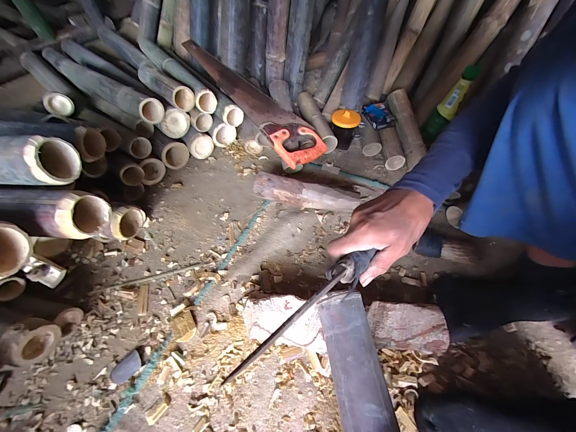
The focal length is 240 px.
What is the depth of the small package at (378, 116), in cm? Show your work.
Edges: (369, 104), (387, 127)
Physical span ≈ 8.6 cm
Span in the image = √((387 − 369)² + (127 − 104)²) = 29 px
Distance = focal length × physical span / span in the image = 240 × 8.6 / 29 = 71.2 cm
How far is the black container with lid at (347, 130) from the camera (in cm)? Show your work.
Edges: (346, 109), (346, 149)
Physical span ≈ 11.9 cm
Span in the image = 149 − 109 = 40 px
Distance = focal length × physical span / span in the image = 240 × 11.9 / 40 = 71.4 cm
